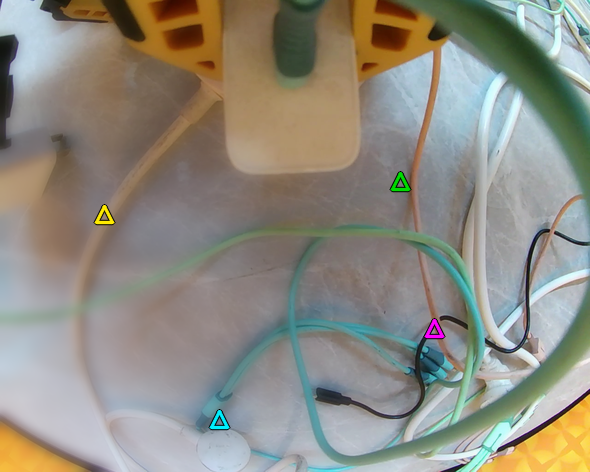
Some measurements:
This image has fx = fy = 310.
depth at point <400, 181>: 6 in
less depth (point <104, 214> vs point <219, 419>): point <104, 214>
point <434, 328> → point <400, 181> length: 4 in
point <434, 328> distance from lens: 7 in
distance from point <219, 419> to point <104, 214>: 6 in
